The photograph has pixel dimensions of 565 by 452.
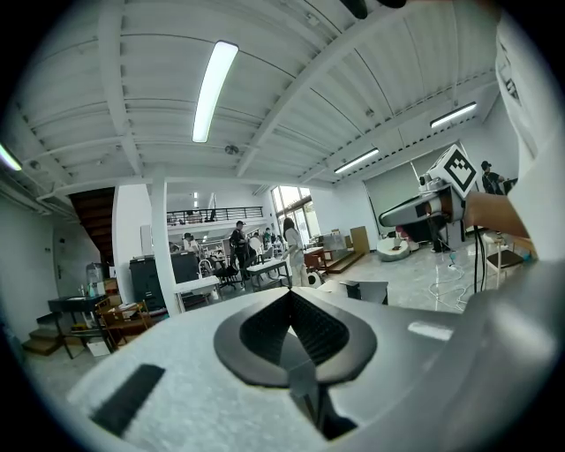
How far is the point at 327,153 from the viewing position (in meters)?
2.892

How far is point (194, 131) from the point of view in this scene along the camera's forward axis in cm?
117.1

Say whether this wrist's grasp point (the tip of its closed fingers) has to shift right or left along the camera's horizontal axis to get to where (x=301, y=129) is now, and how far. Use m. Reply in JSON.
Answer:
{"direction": "right", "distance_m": 0.233}

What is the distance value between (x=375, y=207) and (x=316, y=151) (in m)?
3.186

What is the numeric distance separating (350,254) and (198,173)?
5.003 metres

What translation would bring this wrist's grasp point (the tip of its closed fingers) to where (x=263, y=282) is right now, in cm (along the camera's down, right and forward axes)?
(126.8, -55.2, 277.4)

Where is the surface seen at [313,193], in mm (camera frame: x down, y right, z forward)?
(-1430, 1234, 6069)

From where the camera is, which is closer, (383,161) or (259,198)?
(383,161)

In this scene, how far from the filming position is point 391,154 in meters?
3.372

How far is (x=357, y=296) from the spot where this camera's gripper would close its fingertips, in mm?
537

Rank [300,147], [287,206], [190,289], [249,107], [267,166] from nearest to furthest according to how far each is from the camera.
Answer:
[249,107] → [190,289] → [300,147] → [267,166] → [287,206]

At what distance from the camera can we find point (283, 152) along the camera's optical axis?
2583 millimetres

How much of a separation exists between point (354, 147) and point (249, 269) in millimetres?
3411

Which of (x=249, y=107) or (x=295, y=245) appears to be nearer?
(x=249, y=107)

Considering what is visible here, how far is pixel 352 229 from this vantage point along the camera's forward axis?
191.11 inches

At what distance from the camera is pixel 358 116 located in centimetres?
179.4

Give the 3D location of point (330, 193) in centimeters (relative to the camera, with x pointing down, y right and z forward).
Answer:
(-129.9, 183.0, 543.0)

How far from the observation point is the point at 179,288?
1574mm

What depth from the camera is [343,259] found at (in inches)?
162.66

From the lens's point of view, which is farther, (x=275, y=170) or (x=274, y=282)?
(x=275, y=170)

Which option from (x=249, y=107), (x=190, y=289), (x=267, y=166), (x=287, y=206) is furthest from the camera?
(x=287, y=206)

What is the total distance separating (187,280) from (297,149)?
3.388 metres

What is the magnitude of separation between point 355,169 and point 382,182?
110.7cm

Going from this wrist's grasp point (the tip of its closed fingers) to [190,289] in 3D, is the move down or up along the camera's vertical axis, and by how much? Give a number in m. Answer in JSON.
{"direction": "down", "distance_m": 0.896}

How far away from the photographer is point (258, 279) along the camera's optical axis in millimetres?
2286

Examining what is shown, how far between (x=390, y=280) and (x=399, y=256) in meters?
1.144

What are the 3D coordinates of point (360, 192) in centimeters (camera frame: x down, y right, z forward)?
(-116.7, 270.8, 451.7)
